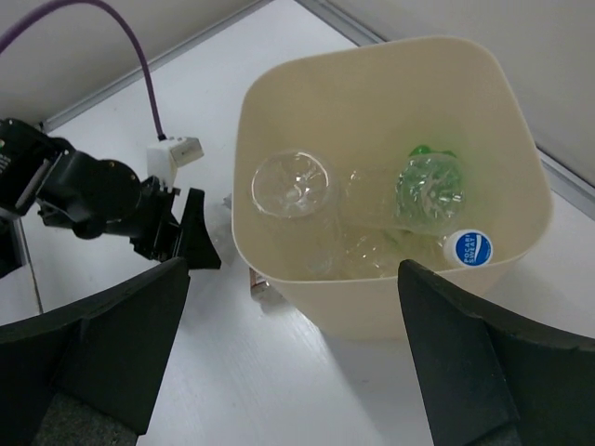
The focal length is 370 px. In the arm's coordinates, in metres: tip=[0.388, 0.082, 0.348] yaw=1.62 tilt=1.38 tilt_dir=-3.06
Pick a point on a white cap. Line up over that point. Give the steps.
White cap: pixel (468, 248)
Where the gripper would land: (345, 370)
Gap right in the image ≈ 0.106 m
Gap up in the image ≈ 0.057 m
Image right, in the arm's axes = (cos(yaw), sin(yaw)) = (cos(1.62), sin(1.62)) = (-0.049, 0.999)
Image up, in the arm's axes = (-sin(yaw), cos(yaw)) = (-0.999, -0.049)
Move = gap right × image right + gap up × image up = 0.106 × (-0.049, 0.999) + 0.057 × (-0.999, -0.049) = (-0.062, 0.103) m
Target = tip + move = (0.388, 0.082) + (-0.062, 0.103) = (0.326, 0.185) m
Distance to move = √((-0.062)² + 0.103²) = 0.120 m
Lined up to begin with (within 0.02 m)? 0.120 ≥ 0.02, so no
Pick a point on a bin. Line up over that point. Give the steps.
Bin: pixel (358, 107)
Where the gripper would land: (345, 370)
Gap right in the image ≈ 0.036 m
Gap up in the image ≈ 0.196 m
Image right, in the arm's axes = (cos(yaw), sin(yaw)) = (cos(1.62), sin(1.62)) = (-0.049, 0.999)
Image up, in the arm's axes = (-sin(yaw), cos(yaw)) = (-0.999, -0.049)
Move = gap right × image right + gap up × image up = 0.036 × (-0.049, 0.999) + 0.196 × (-0.999, -0.049) = (-0.198, 0.026) m
Target = tip + move = (0.388, 0.082) + (-0.198, 0.026) = (0.190, 0.108) m
Distance to move = √((-0.198)² + 0.026²) = 0.200 m
Lined up to begin with (within 0.02 m)? 0.200 ≥ 0.02, so no
